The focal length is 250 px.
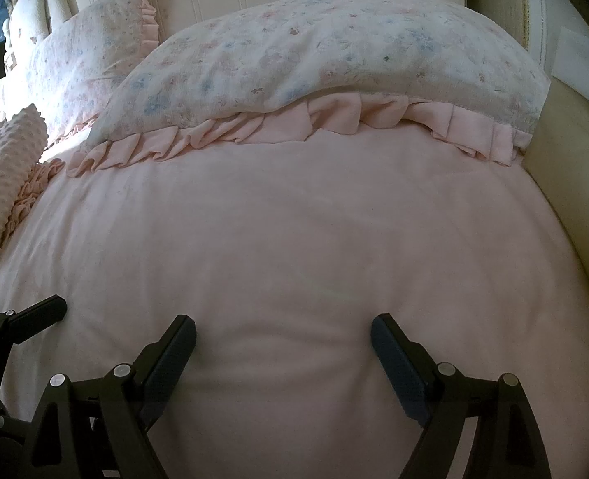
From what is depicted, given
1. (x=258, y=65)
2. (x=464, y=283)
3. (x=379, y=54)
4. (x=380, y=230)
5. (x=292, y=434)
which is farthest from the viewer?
(x=258, y=65)

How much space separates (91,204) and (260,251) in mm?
176

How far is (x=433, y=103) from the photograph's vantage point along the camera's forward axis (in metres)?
0.176

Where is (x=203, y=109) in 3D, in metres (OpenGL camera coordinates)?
(-0.085, 0.125, -0.203)

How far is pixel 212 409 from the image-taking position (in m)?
0.080

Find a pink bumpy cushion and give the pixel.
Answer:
[3,165]

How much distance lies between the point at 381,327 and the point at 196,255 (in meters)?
0.101

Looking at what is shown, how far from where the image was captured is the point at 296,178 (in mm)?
165

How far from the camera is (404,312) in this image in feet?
0.331

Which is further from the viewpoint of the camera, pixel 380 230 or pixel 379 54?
pixel 379 54

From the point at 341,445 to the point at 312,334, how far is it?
5.0cm

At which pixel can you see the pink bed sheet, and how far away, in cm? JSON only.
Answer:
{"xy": [287, 231], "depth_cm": 13.6}

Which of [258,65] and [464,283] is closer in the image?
[464,283]

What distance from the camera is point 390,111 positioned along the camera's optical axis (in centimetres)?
19.3

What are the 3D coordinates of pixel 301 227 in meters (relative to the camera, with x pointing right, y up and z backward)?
(0.004, 0.007, -0.137)

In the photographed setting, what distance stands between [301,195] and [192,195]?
0.255 ft

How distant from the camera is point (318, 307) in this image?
0.352 ft

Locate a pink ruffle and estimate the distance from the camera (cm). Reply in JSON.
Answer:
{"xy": [337, 112], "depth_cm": 19.3}

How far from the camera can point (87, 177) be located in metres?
0.199

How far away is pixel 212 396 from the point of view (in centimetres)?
8.3
